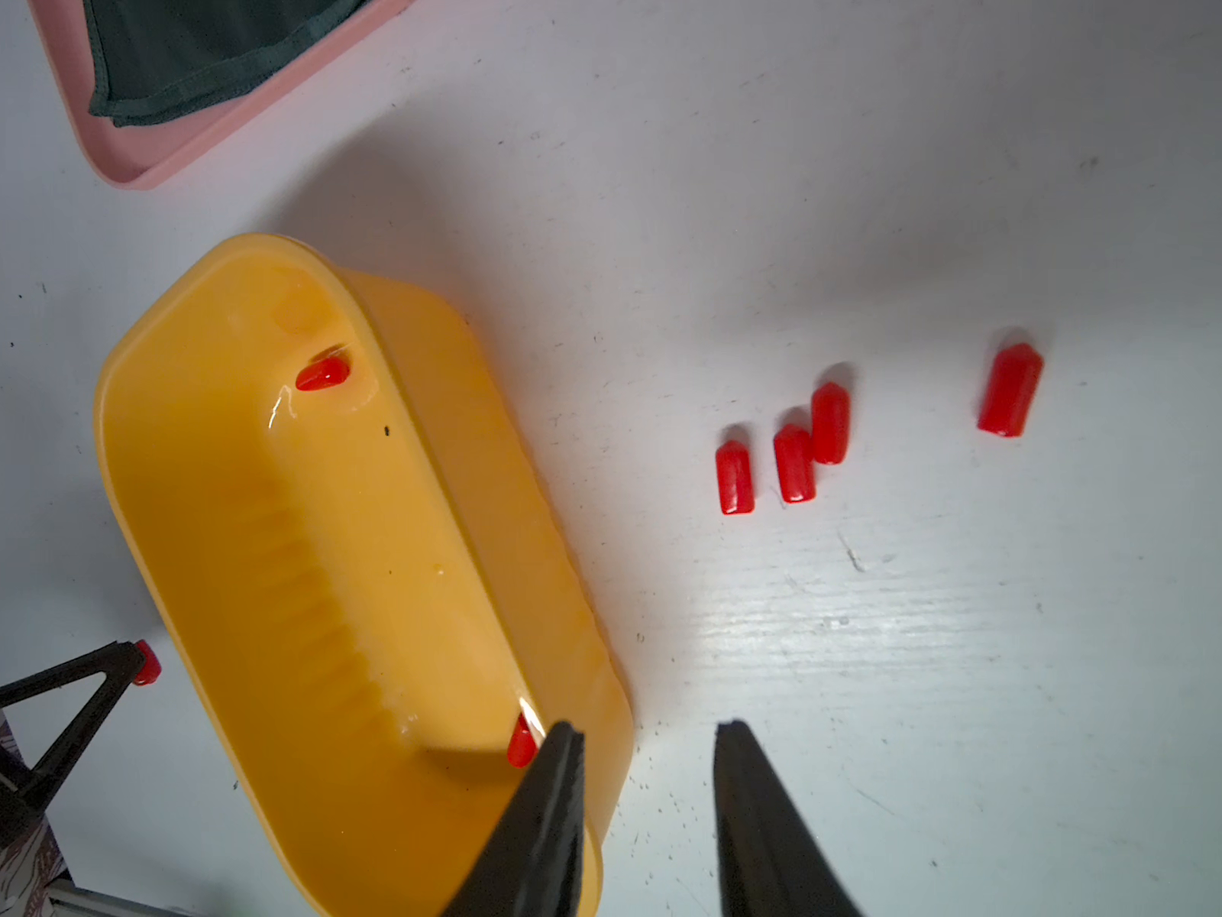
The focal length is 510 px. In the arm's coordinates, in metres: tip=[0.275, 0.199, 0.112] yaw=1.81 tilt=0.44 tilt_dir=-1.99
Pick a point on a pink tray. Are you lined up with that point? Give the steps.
Pink tray: pixel (134, 157)
Spot straight below the gripper: (739, 547)
Gap right in the image ~ -0.303 m
Gap up in the image ~ 0.149 m
Image right, in the arm's axes = (cos(yaw), sin(yaw)) = (cos(1.81), sin(1.81)) = (-0.237, 0.972)
Image up, in the arm's axes = (-sin(yaw), cos(yaw)) = (-0.972, -0.237)
Move = gap right * image right + gap up * image up = -0.303 * (-0.237, 0.972) + 0.149 * (-0.972, -0.237) = (-0.073, -0.330) m
Target = tip + move = (0.275, 0.199) + (-0.073, -0.330) = (0.202, -0.131) m
Length of the move = sqrt((-0.073)**2 + (-0.330)**2) = 0.338 m
Lined up (within 0.02 m)? 0.338 >= 0.02, so no
